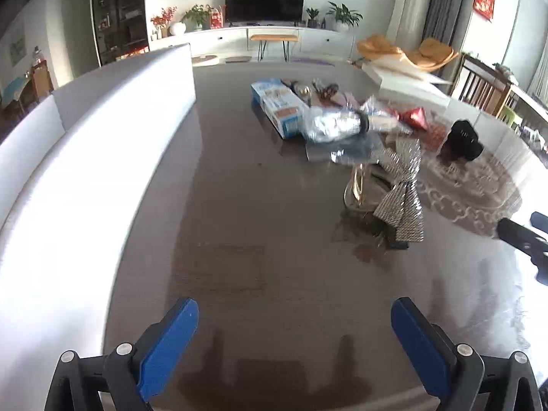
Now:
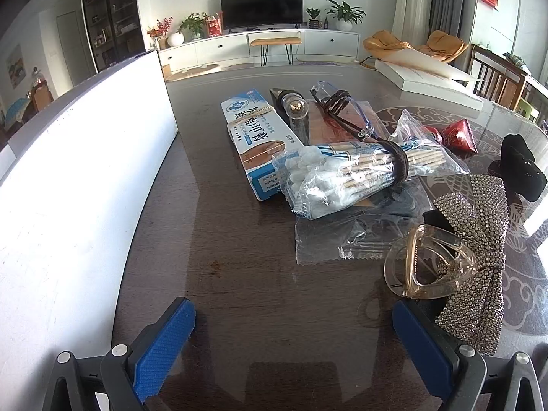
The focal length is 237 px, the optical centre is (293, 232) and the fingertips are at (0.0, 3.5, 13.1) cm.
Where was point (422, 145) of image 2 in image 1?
[379, 115]
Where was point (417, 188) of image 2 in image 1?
[376, 138]
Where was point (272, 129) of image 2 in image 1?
[291, 101]
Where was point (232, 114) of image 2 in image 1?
[262, 91]
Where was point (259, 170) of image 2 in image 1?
[286, 118]
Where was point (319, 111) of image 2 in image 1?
[317, 96]
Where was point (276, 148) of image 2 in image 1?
[294, 110]
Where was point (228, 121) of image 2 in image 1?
[260, 95]
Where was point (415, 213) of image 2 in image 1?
[375, 151]
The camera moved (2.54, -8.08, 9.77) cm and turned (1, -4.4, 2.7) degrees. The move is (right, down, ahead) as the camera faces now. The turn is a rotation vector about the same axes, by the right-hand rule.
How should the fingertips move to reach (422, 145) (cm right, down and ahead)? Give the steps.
In image 1: (379, 115)
Lens distortion: too large to triangulate
Depth by eye ~ 13.7 cm
Right of the camera ~ 8.9 cm
Down from the camera ~ -6.0 cm
Offset = (right, down, depth) - fingertips = (8.9, -6.0, 13.7) - (0.0, 3.5, 13.1) = (8.9, -9.5, 0.6) cm
Would the fingertips close on that exact spot? no
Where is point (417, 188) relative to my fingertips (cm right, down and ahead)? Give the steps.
In image 1: (376, 138)
Lens distortion: too large to triangulate
Depth by eye ~ 15.5 cm
Right of the camera ~ 9.2 cm
Down from the camera ~ -3.3 cm
Offset = (right, down, depth) - fingertips = (9.2, -3.3, 15.5) - (0.0, 3.5, 13.1) = (9.2, -6.8, 2.4) cm
Would the fingertips close on that exact spot? no
